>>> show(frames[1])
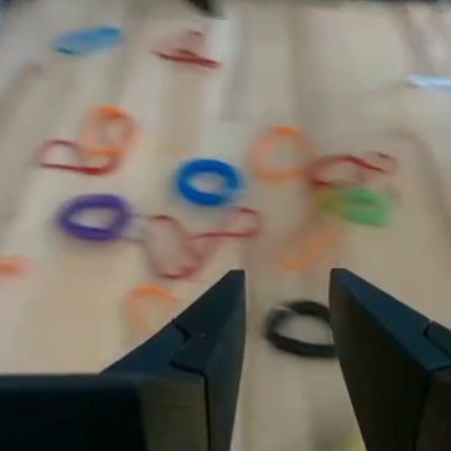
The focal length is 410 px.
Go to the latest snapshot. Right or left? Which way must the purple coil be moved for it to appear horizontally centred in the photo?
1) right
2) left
1) right
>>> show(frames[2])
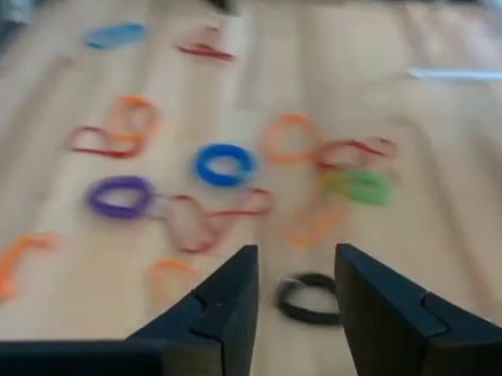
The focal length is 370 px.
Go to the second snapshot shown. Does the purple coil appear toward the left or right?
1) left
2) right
1) left
